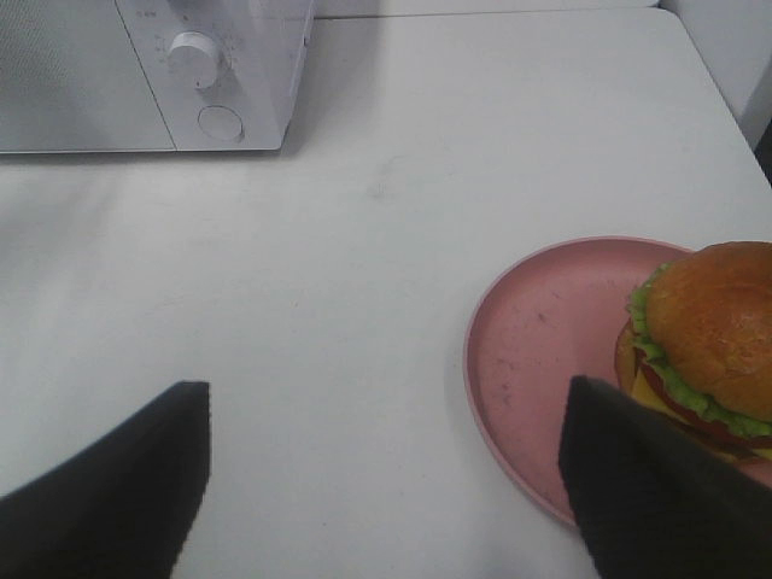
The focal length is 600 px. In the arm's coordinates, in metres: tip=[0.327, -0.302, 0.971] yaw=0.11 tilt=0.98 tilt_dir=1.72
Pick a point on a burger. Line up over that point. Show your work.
Burger: pixel (712, 339)
Spot straight below the gripper: below the image
Offset right in the image ≈ 0.140 m
Offset up in the image ≈ 0.081 m
Image right, in the arm's axes = (cos(yaw), sin(yaw)) = (cos(0.11), sin(0.11)) = (0.994, 0.110)
Image up, in the arm's axes = (-sin(yaw), cos(yaw)) = (-0.110, 0.994)
Move = offset right · image right + offset up · image up = 0.140 · (0.994, 0.110) + 0.081 · (-0.110, 0.994) = (0.130, 0.096) m
New position = tip + move = (0.327, -0.302) + (0.130, 0.096) = (0.457, -0.206) m
Distance to move = √(0.130² + 0.096²) = 0.162 m
Lined up to begin with (within 0.02 m)? 0.162 ≥ 0.02, so no
